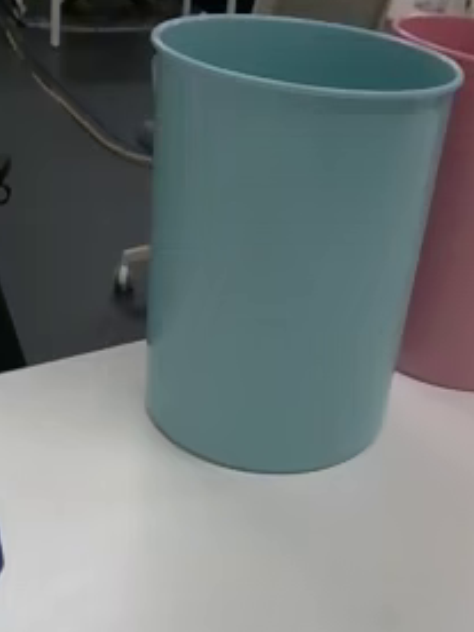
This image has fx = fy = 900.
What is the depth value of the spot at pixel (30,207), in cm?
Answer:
About 280.5 cm.
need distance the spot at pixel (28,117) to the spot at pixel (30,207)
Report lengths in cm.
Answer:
roughly 76.2 cm
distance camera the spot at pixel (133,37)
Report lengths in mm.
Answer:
Depth: 4736 mm.
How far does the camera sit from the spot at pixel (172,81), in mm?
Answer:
Looks like 385 mm.
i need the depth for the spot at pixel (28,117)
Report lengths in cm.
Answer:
Looks like 342.9 cm.
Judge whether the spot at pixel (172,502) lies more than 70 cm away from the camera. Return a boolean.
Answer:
false
